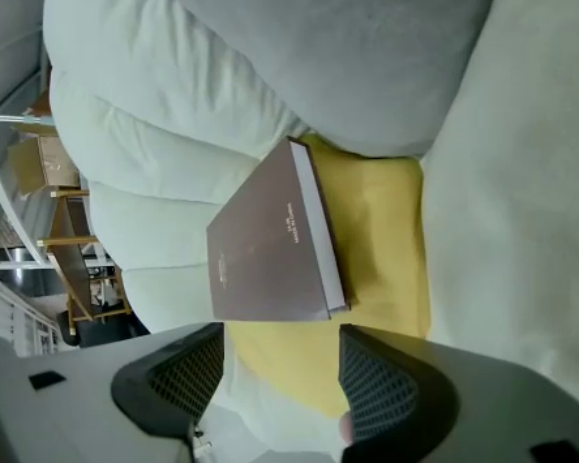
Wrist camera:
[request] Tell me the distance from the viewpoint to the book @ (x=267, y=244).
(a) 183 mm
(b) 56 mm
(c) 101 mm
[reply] (a) 183 mm
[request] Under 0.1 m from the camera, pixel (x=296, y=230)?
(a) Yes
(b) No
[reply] (b) No
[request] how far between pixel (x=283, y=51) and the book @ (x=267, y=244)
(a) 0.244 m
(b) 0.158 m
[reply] (b) 0.158 m
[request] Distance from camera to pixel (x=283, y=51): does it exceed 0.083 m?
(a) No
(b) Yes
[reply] (b) Yes
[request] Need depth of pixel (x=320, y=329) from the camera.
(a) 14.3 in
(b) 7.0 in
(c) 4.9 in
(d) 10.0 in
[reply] (b) 7.0 in
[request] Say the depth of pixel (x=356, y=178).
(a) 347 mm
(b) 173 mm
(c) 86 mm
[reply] (b) 173 mm
